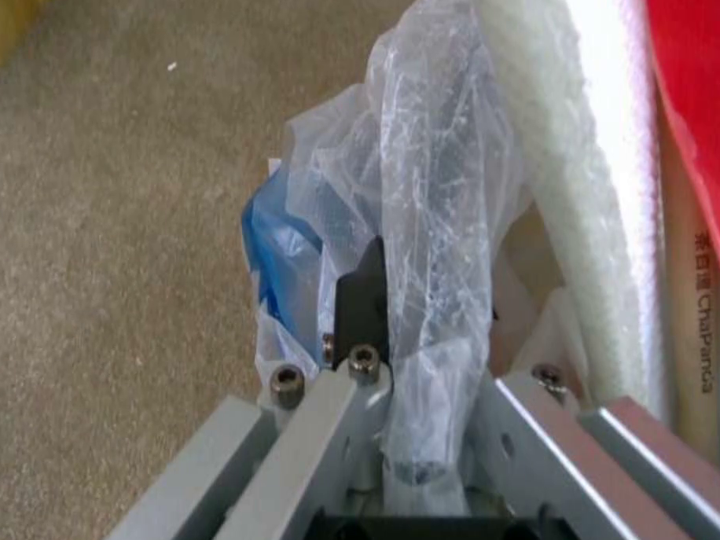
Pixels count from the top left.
Question: Tell me the distance from the camera to pixel (49, 398). Answer in inches. Answer in a sentence.
Answer: The camera is separated from pixel (49, 398) by 14.5 in.

Question: Report the point-to-point distance between pixel (86, 310) and pixel (49, 398). Answer in inches. Answer in a sentence.
Answer: The estimated distance from pixel (49, 398) to pixel (86, 310) is 2.8 in.

Question: Which is at less depth: pixel (271, 259) or pixel (119, 273)? Answer in a sentence.
Answer: Of pixel (271, 259) and pixel (119, 273), the lower depth value goes to pixel (271, 259).

Question: What's the camera's distance to pixel (86, 310)? Answer in inches. Answer in a sentence.
Answer: The camera's distance to pixel (86, 310) comes out to 15.6 in.

Question: Distance of pixel (226, 279) from the lens? Answer in inches. Answer in a sentence.
Answer: From the lens, pixel (226, 279) is about 17.0 in away.

